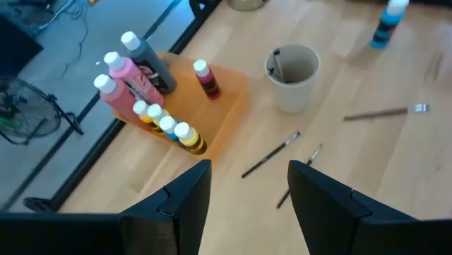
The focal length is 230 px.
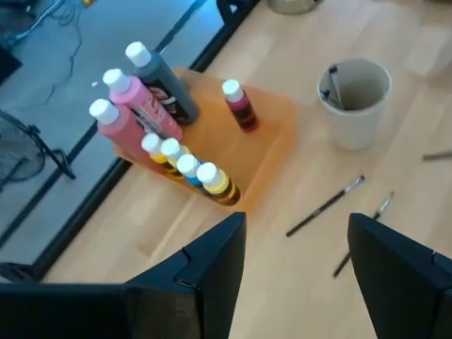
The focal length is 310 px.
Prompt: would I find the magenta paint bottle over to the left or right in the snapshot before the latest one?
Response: Left.

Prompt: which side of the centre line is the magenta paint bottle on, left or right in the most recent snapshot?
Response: Left.

